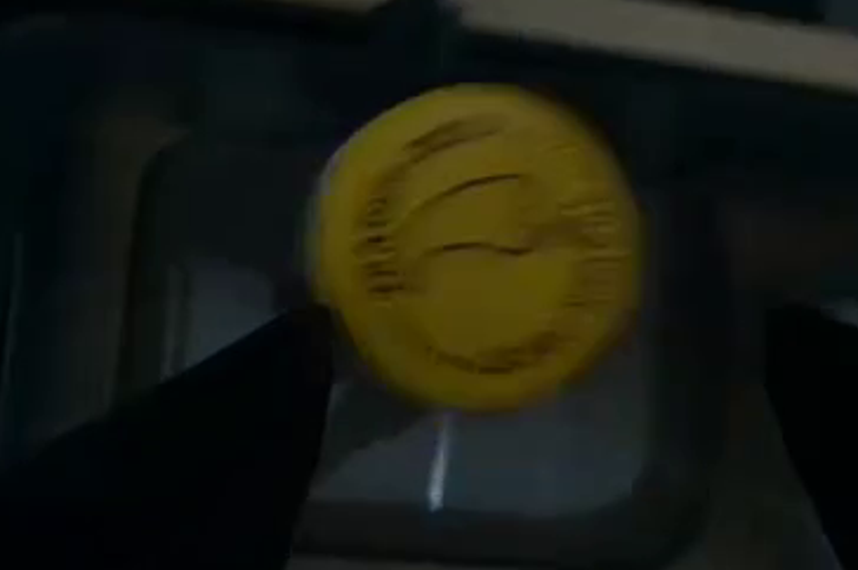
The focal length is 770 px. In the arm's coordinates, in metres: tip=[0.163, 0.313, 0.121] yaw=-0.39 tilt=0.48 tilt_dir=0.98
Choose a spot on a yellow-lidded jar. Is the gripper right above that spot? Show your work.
Yellow-lidded jar: pixel (479, 243)
Spot straight below the gripper: (545, 343)
Offset right in the picture ≈ -0.011 m
Offset up in the picture ≈ 0.015 m
Picture right, in the arm's axes = (cos(yaw), sin(yaw)) = (cos(-0.39), sin(-0.39)) = (0.925, -0.380)
Picture up, in the arm's axes = (-sin(yaw), cos(yaw)) = (0.380, 0.925)
Move = offset right * picture right + offset up * picture up = -0.011 * (0.925, -0.380) + 0.015 * (0.380, 0.925) = (-0.004, 0.018) m
New position = tip + move = (0.163, 0.313) + (-0.004, 0.018) = (0.159, 0.331) m
Length of the move = sqrt((-0.004)^2 + 0.018^2) = 0.018 m
Lined up (within 0.02 m)? 0.018 < 0.02, so yes
